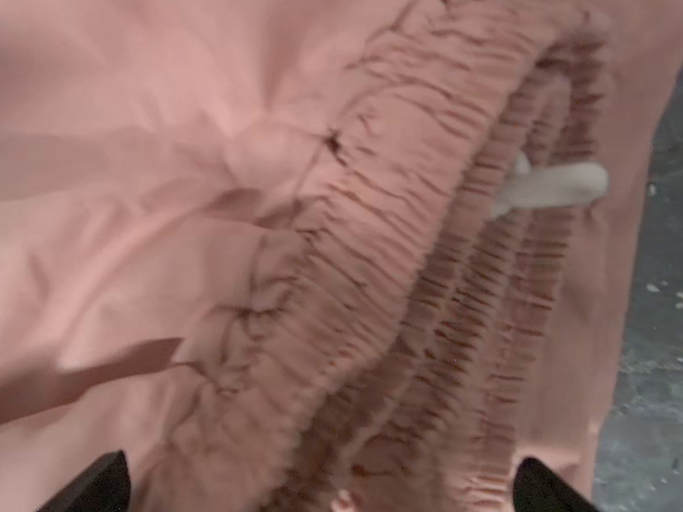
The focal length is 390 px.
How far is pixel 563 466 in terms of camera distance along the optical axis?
0.13 m

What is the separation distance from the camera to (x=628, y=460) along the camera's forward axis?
14.8cm

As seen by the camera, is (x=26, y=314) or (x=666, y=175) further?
(x=666, y=175)

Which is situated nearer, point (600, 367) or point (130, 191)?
point (130, 191)

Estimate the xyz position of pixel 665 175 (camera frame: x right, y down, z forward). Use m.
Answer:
(0.117, -0.027, 0.148)

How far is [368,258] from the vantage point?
0.09 meters

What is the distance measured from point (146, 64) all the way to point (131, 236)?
46 mm

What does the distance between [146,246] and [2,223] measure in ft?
0.13

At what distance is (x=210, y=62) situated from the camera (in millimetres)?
105

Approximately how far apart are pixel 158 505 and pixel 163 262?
56 mm

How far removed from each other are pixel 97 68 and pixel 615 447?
0.21 meters

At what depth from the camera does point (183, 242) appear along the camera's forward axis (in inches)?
4.35

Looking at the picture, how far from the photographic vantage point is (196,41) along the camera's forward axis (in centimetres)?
10.4

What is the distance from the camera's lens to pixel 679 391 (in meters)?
0.15

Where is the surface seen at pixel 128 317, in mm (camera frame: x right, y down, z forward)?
(-61, 16, 110)

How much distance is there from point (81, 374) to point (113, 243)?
3.7 centimetres

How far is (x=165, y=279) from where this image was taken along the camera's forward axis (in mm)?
110

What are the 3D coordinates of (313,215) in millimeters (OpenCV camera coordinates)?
(-8, -10, 100)

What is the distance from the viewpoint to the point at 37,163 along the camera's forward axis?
0.354 ft

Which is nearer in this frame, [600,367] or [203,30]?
[203,30]
